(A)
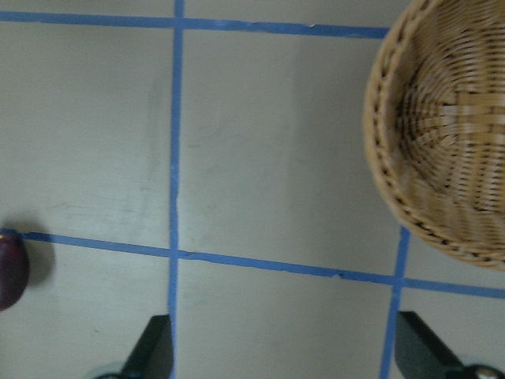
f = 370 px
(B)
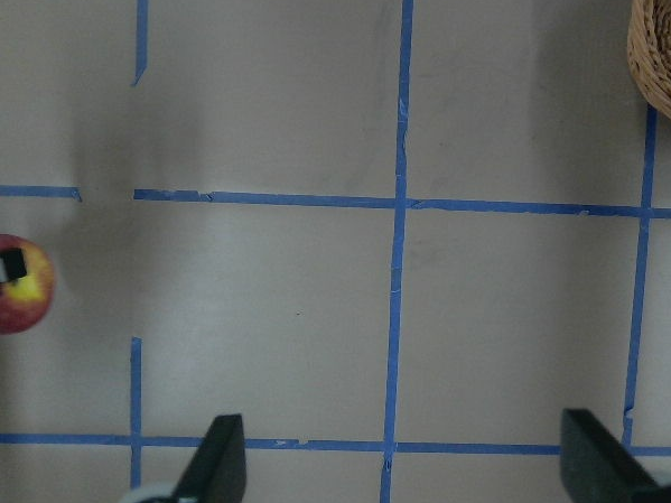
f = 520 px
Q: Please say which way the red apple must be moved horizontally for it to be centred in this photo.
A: right
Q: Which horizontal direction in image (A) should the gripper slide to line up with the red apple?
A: left
